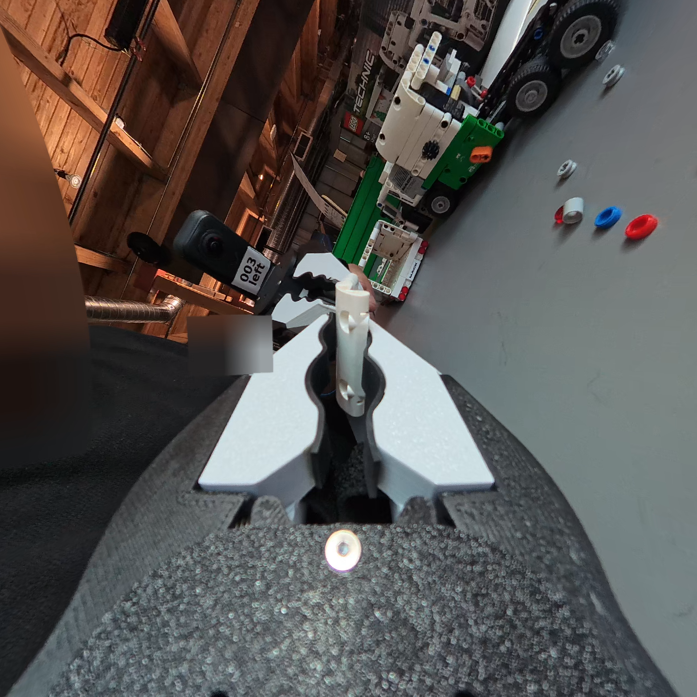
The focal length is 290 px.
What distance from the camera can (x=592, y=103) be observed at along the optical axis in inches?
6.09

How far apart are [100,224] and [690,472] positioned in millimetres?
4656

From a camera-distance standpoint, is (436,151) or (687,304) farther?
(436,151)

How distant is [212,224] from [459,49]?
44.5 cm

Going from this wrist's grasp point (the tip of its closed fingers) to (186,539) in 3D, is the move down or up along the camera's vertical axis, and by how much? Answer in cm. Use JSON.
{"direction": "down", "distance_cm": 5.1}

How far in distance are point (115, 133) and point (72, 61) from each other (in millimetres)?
497

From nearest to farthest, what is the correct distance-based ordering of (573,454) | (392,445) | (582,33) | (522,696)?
(522,696) → (392,445) → (573,454) → (582,33)

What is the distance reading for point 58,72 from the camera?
2.138 m

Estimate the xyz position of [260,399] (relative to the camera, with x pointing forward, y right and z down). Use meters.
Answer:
(0.086, -0.026, 0.015)

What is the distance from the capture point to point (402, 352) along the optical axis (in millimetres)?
106

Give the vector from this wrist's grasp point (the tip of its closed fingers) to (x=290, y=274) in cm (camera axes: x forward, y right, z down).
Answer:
(10.6, -5.1, -5.0)

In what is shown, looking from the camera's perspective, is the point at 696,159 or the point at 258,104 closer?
the point at 696,159

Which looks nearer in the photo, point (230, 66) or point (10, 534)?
point (10, 534)

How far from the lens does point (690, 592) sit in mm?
60

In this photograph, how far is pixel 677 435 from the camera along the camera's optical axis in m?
0.072

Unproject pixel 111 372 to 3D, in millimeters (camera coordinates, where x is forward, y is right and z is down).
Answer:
(268, -217, 22)

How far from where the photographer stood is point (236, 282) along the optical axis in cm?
27.8

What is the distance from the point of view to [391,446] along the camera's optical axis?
7.2 cm

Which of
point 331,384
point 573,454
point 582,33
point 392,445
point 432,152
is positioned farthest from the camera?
point 331,384

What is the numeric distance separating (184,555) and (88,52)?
13.784 feet

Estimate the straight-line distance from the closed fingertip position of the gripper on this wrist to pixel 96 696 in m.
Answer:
0.133

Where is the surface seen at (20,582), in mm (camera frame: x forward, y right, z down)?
(143, -161, 115)

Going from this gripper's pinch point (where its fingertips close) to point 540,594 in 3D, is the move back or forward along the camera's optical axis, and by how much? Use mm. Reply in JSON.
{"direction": "back", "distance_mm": 108}

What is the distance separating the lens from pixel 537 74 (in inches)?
7.17

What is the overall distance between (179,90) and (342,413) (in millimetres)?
5156

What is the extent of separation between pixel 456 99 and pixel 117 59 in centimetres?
425.4

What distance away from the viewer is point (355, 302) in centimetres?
11.3
